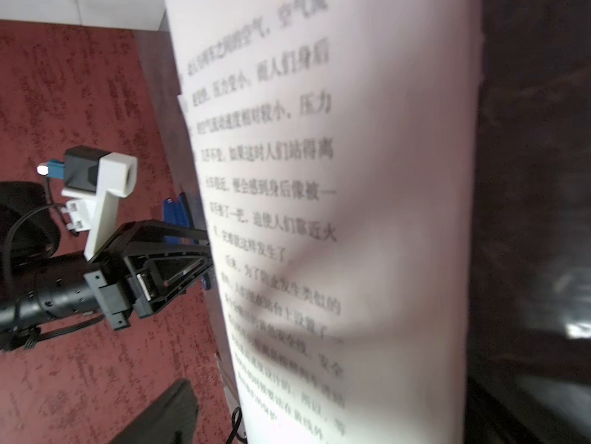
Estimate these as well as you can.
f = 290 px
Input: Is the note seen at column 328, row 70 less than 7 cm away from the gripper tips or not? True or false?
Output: False
